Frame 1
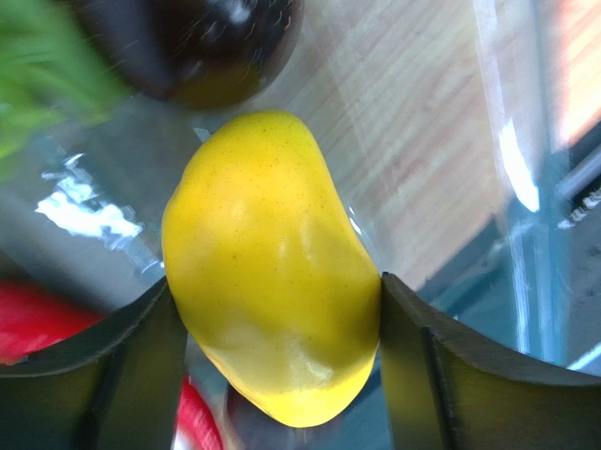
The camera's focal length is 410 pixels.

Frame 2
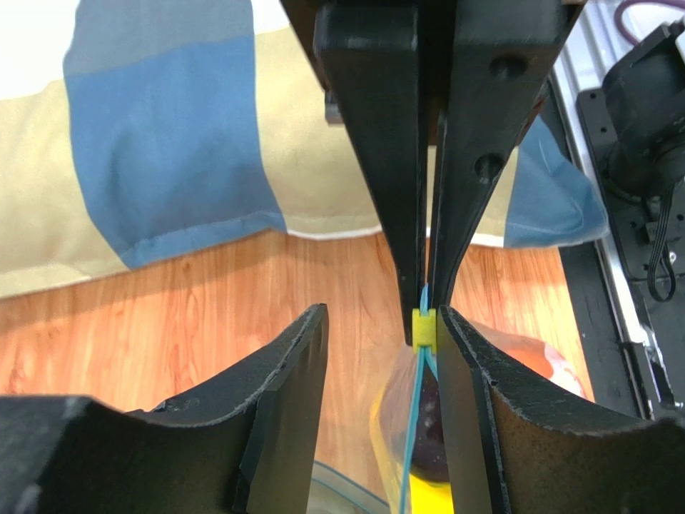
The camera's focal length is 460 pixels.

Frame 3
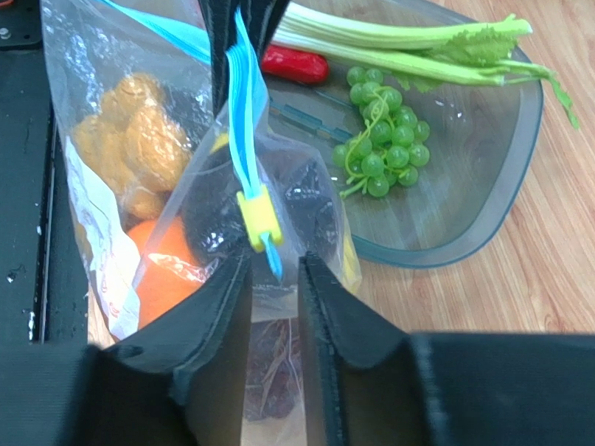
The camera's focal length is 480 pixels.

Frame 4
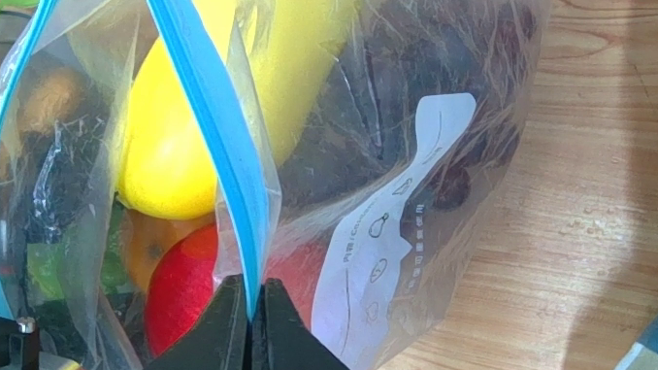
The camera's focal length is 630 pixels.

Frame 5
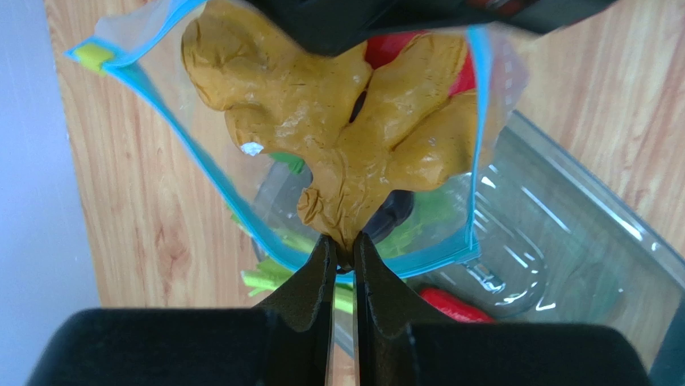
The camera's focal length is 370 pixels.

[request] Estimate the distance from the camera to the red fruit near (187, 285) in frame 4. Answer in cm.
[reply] 22.3
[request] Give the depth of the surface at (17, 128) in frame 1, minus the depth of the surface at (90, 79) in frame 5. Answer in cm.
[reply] -34.3
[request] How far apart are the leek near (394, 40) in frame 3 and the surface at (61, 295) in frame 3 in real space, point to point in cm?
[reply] 35.2
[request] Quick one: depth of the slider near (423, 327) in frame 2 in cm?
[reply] 16.8
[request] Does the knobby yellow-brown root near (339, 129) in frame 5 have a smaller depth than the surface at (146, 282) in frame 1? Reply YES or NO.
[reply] YES.
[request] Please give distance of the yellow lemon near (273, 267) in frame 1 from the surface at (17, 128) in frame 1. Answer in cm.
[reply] 7.8
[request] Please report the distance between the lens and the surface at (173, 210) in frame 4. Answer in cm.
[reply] 22.2
